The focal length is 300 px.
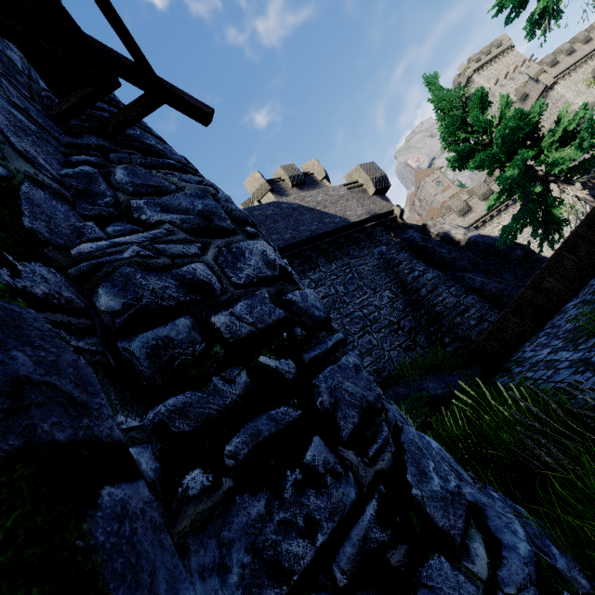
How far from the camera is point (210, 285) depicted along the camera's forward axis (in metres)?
1.91

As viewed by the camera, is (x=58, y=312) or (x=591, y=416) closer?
(x=58, y=312)

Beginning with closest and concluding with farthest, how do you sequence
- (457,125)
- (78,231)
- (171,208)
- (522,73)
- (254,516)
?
(254,516) → (78,231) → (171,208) → (457,125) → (522,73)

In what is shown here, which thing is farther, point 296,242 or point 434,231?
point 434,231

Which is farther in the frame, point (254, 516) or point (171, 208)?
point (171, 208)

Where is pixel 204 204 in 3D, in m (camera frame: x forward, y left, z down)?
(2.39, 0.75, -0.74)

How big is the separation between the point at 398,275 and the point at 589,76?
182ft

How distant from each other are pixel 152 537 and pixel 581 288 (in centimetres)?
1275

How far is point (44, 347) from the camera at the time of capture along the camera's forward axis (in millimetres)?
882

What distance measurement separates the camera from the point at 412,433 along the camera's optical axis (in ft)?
6.80

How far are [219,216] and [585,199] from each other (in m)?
14.7

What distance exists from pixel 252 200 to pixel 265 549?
22.4m

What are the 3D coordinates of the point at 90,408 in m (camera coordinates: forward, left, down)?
(0.88, 0.61, 0.33)

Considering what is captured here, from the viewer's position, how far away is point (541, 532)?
231cm

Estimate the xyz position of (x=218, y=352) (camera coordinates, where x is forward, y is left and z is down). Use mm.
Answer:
(1682, 444, 313)

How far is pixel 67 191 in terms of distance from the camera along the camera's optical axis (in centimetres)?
212

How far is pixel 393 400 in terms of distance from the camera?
988cm

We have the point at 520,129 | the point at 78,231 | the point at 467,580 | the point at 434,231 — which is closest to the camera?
the point at 467,580

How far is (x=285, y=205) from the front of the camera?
13867 mm

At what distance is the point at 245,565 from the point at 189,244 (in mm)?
1752

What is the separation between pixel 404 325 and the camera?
12.6m

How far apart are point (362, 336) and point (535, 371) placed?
5910 mm

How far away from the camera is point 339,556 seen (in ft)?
4.34
